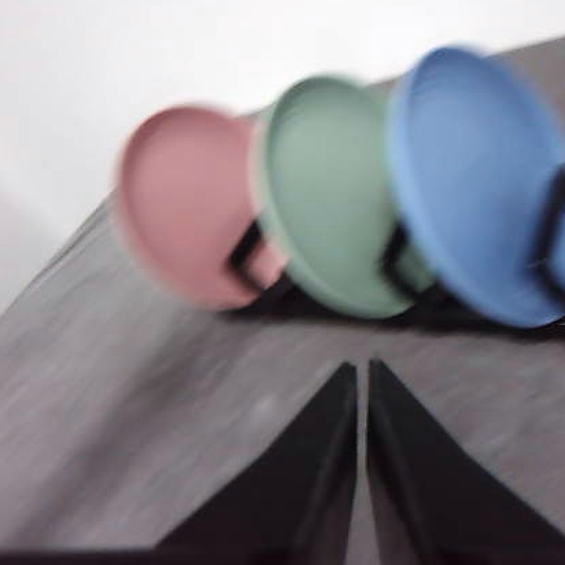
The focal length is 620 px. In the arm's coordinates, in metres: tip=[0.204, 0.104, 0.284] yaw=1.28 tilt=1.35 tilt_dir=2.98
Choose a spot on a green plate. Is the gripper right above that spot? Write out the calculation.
Green plate: pixel (318, 166)
Where the gripper would land: below the picture
Offset right in the picture ≈ -0.097 m
Offset up in the picture ≈ 0.336 m
Picture right, in the arm's axes = (cos(yaw), sin(yaw)) = (cos(1.28), sin(1.28)) = (0.287, 0.958)
Picture up, in the arm's axes = (-sin(yaw), cos(yaw)) = (-0.958, 0.287)
Move = offset right · picture right + offset up · picture up = -0.097 · (0.287, 0.958) + 0.336 · (-0.958, 0.287) = (-0.350, 0.004) m
Target = tip + move = (0.204, 0.104) + (-0.350, 0.004) = (-0.146, 0.108) m
Length of the move = √((-0.350)² + 0.004²) = 0.350 m
Lined up (within 0.02 m)? 0.350 ≥ 0.02, so no
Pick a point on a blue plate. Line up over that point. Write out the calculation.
Blue plate: pixel (477, 146)
Where the gripper would land: below the picture
Offset right in the picture ≈ 0.019 m
Offset up in the picture ≈ 0.316 m
Picture right, in the arm's axes = (cos(yaw), sin(yaw)) = (cos(1.28), sin(1.28)) = (0.287, 0.958)
Picture up, in the arm's axes = (-sin(yaw), cos(yaw)) = (-0.958, 0.287)
Move = offset right · picture right + offset up · picture up = 0.019 · (0.287, 0.958) + 0.316 · (-0.958, 0.287) = (-0.297, 0.109) m
Target = tip + move = (0.204, 0.104) + (-0.297, 0.109) = (-0.093, 0.213) m
Length of the move = √((-0.297)² + 0.109²) = 0.316 m
Already lined up (within 0.02 m)? 0.316 ≥ 0.02, so no
